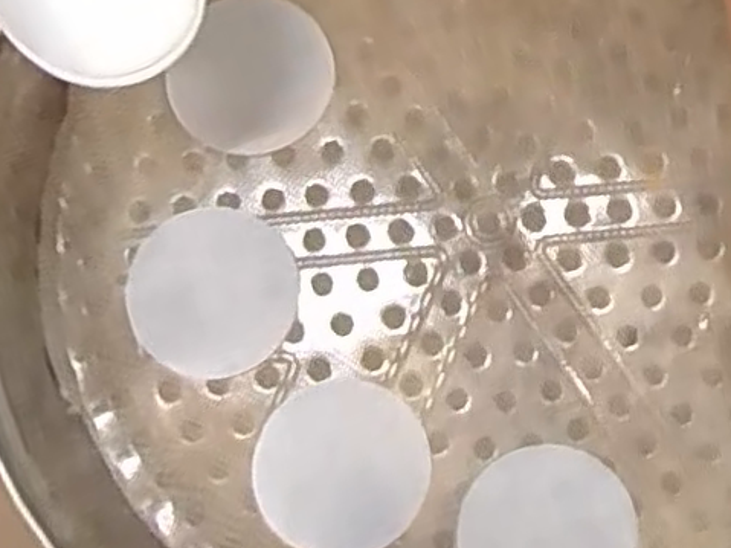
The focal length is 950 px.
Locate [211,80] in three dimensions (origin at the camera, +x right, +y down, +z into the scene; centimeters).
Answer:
(-8.7, -11.5, 58.2)

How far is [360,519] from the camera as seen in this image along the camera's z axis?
52.8cm

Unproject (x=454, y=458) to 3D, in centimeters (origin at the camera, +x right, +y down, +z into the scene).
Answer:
(5.1, 10.2, 53.4)

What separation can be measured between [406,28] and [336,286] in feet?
0.523

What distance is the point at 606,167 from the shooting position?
1.773 ft

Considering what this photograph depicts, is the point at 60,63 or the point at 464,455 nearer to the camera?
the point at 60,63

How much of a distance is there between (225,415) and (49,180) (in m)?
0.171

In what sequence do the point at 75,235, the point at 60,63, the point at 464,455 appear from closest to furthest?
the point at 60,63
the point at 464,455
the point at 75,235

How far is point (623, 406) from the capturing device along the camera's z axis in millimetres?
517

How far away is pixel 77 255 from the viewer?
0.592 meters

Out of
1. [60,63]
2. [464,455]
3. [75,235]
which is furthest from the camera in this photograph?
[75,235]

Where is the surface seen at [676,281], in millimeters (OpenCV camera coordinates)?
(178, 5, 523)

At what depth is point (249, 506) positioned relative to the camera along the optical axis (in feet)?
1.803

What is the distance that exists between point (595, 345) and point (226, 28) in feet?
0.943

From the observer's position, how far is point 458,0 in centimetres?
56.6

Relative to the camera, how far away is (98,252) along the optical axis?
1.940 ft

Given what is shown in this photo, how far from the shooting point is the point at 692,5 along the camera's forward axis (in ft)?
1.761

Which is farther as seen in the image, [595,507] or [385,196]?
[385,196]

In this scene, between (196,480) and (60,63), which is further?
(196,480)

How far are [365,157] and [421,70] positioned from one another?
62 mm

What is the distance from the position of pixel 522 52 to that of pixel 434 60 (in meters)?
0.053

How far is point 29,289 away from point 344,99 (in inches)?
8.00

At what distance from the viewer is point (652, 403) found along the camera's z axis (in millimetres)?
515
